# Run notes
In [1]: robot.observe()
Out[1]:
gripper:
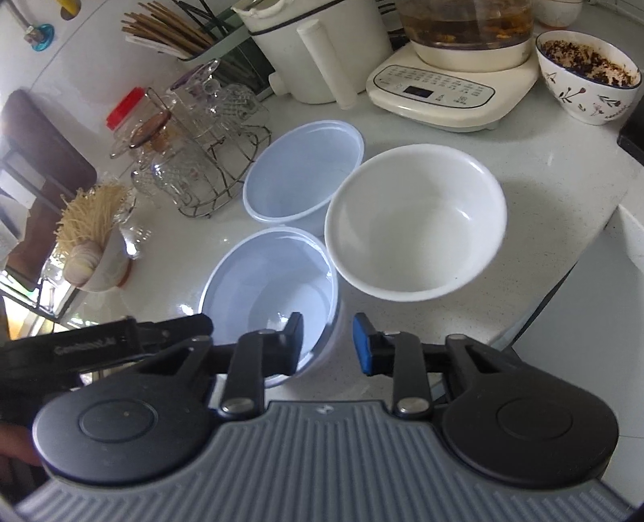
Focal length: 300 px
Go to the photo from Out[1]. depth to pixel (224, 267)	23 centimetres
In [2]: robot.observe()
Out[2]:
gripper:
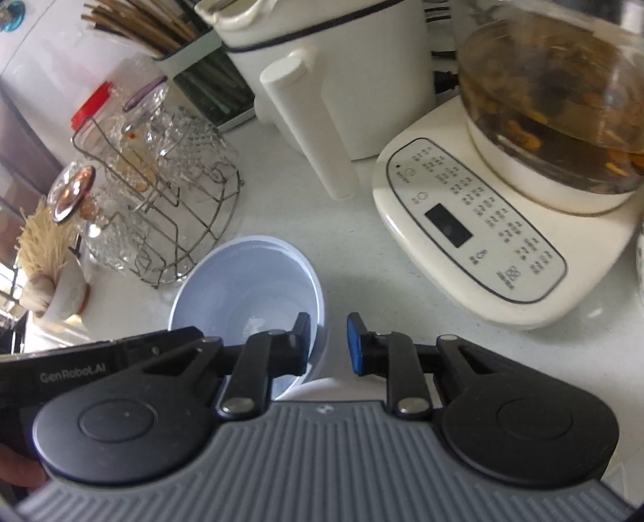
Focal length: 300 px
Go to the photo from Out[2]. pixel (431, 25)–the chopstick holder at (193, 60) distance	35 centimetres
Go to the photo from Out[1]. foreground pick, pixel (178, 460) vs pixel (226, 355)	Pixel (178, 460)
